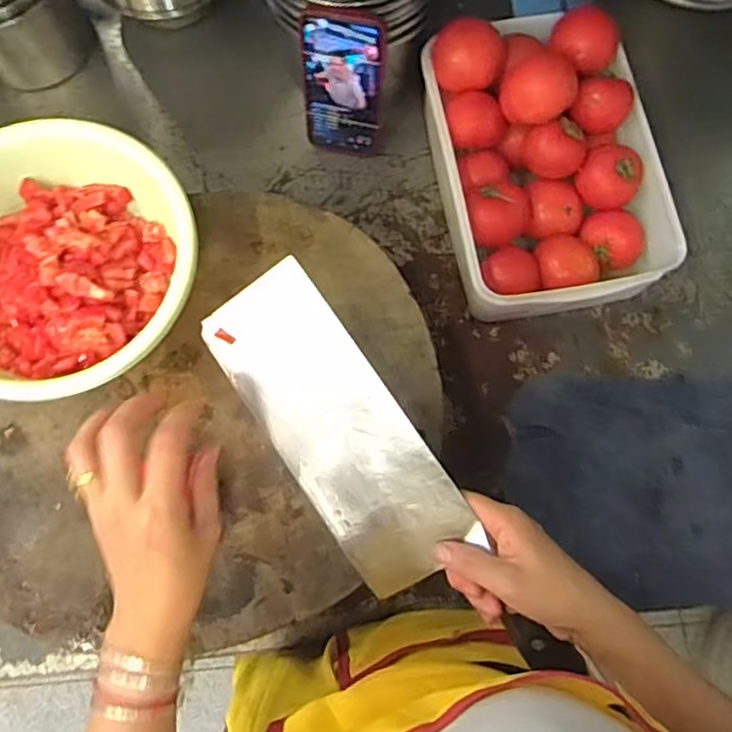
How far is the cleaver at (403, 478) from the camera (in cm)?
44.5
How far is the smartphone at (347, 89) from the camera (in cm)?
64.0
